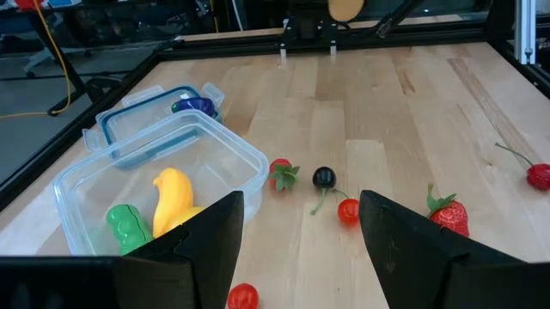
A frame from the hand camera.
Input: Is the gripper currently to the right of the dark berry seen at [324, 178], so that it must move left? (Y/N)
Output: N
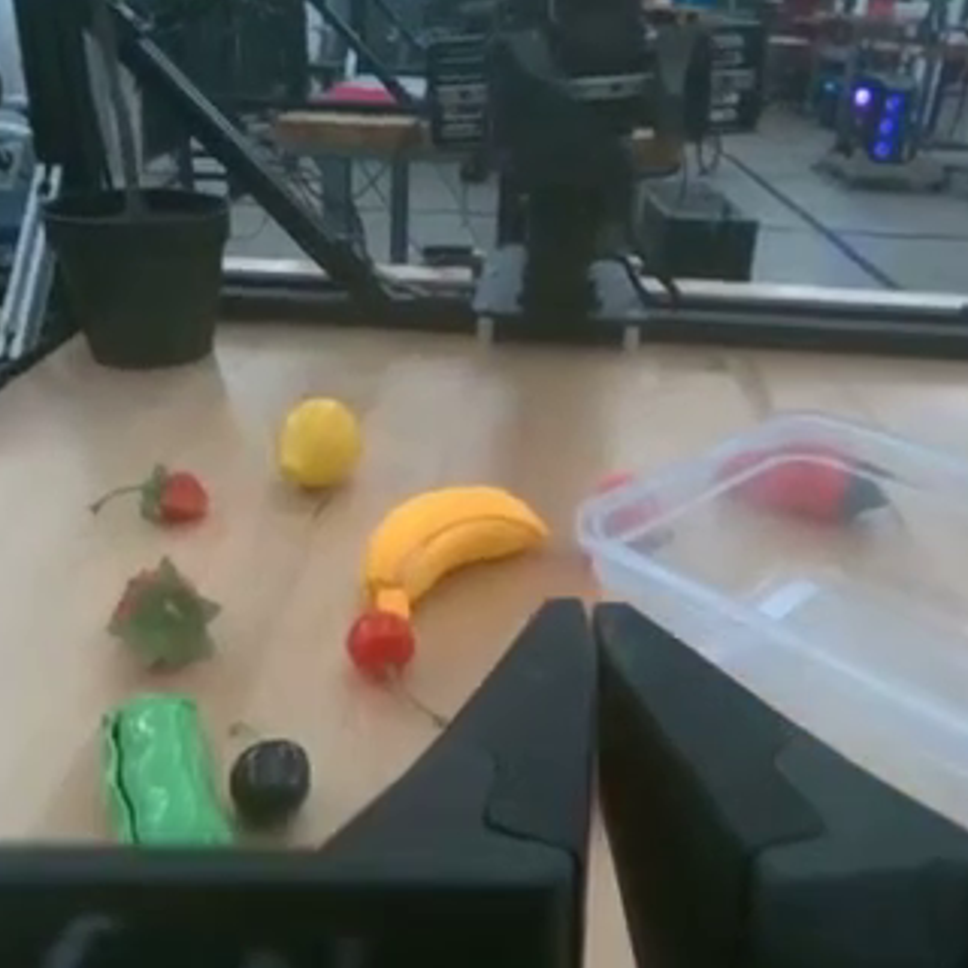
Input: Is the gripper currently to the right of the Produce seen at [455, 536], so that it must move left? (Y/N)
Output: Y
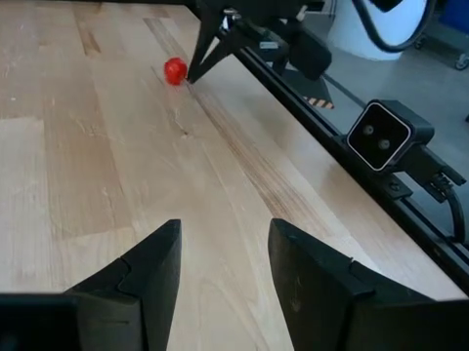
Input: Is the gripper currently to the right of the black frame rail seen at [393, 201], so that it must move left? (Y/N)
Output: N
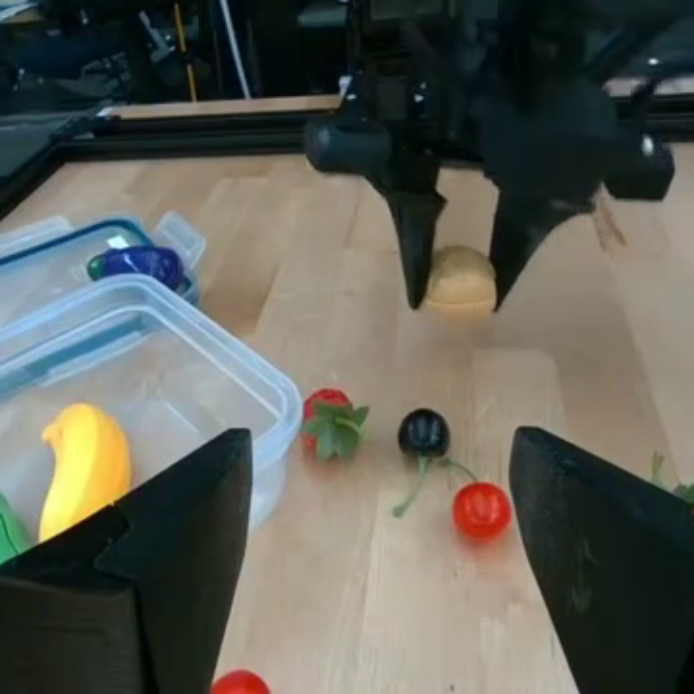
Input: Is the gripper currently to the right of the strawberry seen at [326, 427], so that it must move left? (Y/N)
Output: Y
